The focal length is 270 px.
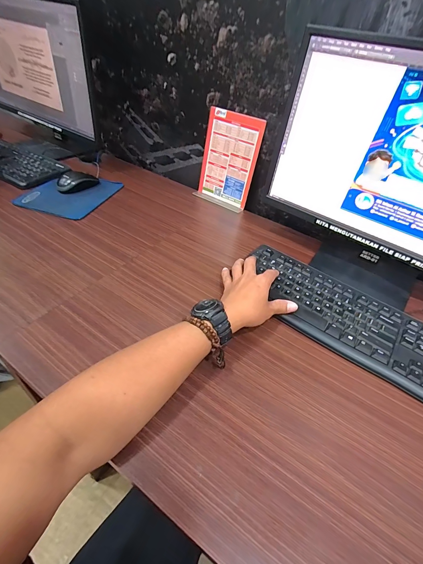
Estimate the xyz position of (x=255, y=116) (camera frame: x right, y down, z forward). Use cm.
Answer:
(10.1, -38.0, 62.2)

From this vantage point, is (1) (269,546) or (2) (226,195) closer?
(1) (269,546)

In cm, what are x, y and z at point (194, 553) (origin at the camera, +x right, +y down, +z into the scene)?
(-2.6, 41.0, 41.0)

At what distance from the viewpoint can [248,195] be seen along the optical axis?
727 mm

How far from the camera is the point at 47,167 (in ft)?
2.520

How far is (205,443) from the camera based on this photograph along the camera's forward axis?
31.3 cm

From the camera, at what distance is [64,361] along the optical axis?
366 millimetres

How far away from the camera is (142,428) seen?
306 mm

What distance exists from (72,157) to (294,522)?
1.013 metres

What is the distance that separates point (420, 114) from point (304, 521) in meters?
0.538

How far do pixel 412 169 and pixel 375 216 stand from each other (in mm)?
87

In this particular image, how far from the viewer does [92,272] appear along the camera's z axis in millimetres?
486

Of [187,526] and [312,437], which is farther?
[312,437]

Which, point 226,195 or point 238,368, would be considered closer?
point 238,368

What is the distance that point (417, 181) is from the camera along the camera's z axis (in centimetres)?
43.2

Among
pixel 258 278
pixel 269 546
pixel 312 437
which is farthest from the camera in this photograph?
pixel 258 278

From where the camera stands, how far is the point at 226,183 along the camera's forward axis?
72.8 centimetres

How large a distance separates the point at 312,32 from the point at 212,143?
32.3 centimetres

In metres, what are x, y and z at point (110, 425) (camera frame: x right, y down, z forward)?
(-0.099, 0.141, 0.267)

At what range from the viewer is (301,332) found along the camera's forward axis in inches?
17.23

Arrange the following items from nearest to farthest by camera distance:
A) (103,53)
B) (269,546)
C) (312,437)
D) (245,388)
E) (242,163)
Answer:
(269,546)
(312,437)
(245,388)
(242,163)
(103,53)

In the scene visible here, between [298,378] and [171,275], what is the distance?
27.9 cm

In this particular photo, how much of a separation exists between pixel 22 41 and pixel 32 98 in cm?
14.5
